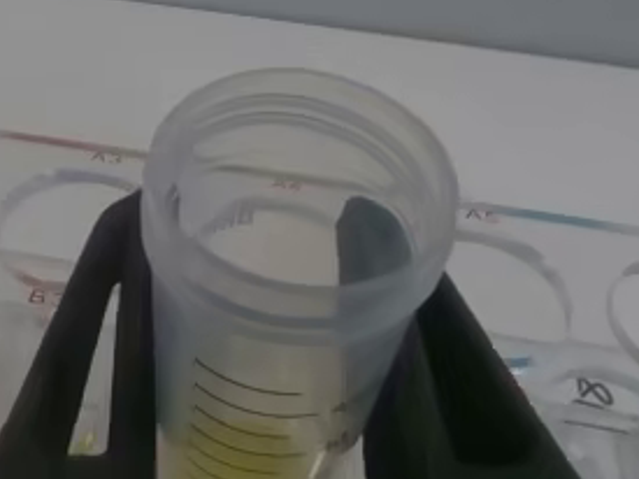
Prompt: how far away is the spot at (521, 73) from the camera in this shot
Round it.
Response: 32 centimeters

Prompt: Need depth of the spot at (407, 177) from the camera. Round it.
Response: 11 centimeters

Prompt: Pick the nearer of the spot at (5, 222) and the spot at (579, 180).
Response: the spot at (5, 222)

